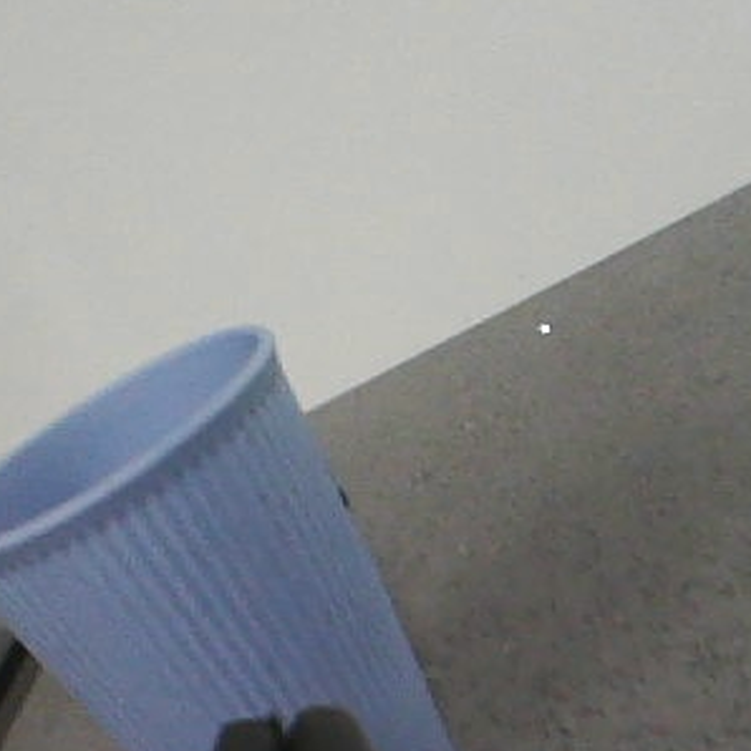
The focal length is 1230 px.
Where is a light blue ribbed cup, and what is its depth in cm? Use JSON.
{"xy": [165, 545], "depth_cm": 22.5}
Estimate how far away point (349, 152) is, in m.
0.536
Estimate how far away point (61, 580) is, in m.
0.227
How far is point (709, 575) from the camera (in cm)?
29.3
